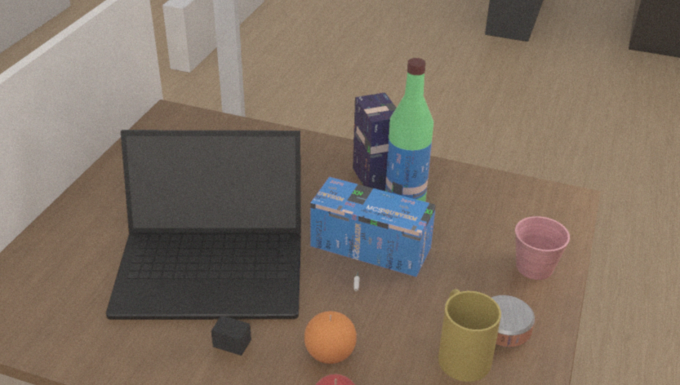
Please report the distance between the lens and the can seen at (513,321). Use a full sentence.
The can seen at (513,321) is at a depth of 1.23 meters.

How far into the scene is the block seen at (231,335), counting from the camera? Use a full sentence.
From where the picture was taken, the block seen at (231,335) is about 1.20 meters away.

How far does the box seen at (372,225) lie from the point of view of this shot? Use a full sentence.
The box seen at (372,225) lies at roughly 1.33 meters from the camera.

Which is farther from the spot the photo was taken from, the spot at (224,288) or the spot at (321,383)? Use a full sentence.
In this photo, of the spot at (224,288) and the spot at (321,383), the more distant one is the spot at (224,288).

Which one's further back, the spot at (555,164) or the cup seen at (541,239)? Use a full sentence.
From the camera's viewpoint, the farther of the spot at (555,164) and the cup seen at (541,239) is the spot at (555,164).

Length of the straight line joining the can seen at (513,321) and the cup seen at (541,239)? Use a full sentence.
The 3D distance between the can seen at (513,321) and the cup seen at (541,239) comes to 0.21 meters.

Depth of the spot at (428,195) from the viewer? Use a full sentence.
Seen from the camera, the spot at (428,195) lies at a depth of 1.54 meters.

